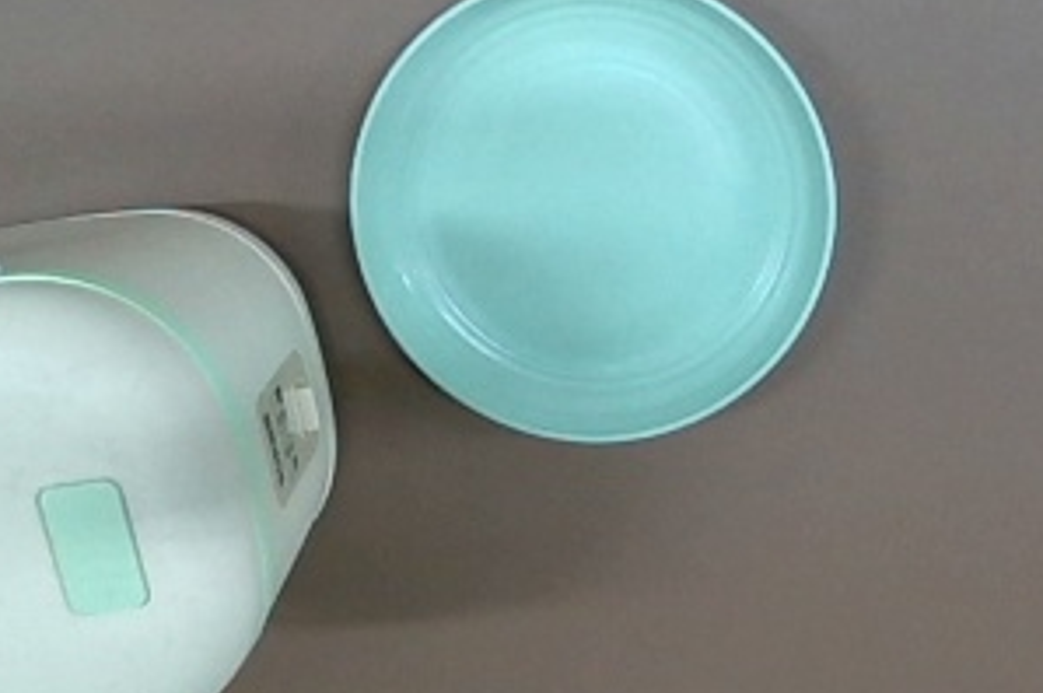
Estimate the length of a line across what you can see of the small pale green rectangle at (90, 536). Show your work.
Real span: about 4.4 cm
Edge pixels: (76, 482), (112, 614)
Span in pixels = sqrt((112 - 76)^2 + (614 - 482)^2) = 137 px
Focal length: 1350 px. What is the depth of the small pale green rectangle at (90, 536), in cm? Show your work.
Depth = focal length * real span / span in pixels = 1350 * 4.4 / 137 = 43.4 cm
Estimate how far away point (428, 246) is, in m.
0.57
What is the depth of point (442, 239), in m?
0.57
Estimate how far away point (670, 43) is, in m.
0.55
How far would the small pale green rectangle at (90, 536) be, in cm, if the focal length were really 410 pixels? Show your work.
Depth = focal length * real span / span in pixels = 410 * 4.4 / 137 = 13.2 cm
